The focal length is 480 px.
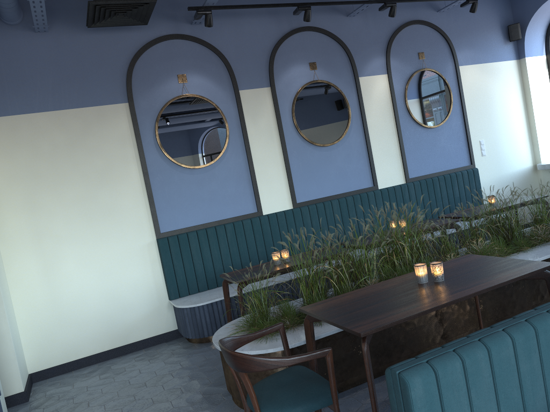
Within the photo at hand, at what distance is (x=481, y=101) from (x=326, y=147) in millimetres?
2817

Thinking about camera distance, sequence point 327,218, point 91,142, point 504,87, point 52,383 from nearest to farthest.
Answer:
point 52,383
point 91,142
point 327,218
point 504,87

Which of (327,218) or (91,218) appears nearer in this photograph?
(91,218)

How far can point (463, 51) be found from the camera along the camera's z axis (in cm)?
712

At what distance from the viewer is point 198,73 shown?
18.1 feet

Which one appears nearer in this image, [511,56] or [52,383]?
[52,383]

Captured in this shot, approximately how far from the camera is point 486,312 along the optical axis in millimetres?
3904

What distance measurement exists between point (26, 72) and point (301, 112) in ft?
10.2

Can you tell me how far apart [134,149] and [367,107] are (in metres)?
3.12

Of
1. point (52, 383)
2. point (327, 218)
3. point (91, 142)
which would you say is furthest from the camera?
point (327, 218)

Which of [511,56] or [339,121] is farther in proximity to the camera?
[511,56]

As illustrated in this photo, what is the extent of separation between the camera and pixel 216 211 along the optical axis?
558 centimetres

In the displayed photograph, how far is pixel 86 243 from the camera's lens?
5019 mm

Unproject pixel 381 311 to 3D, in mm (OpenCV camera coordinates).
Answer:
(584, 584, 2623)

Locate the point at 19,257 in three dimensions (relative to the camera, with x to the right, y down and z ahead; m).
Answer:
(-2.57, 0.51, 4.78)

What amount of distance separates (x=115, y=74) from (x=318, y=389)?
4092mm

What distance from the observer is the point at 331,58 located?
20.4 feet

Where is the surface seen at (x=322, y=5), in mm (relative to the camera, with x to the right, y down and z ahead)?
(558, -2359, 5587)

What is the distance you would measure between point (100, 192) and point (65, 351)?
168cm

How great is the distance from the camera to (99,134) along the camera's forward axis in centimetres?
509

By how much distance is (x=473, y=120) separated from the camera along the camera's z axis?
7.18 metres

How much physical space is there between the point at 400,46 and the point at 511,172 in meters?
2.70

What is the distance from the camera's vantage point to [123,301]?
5.16m
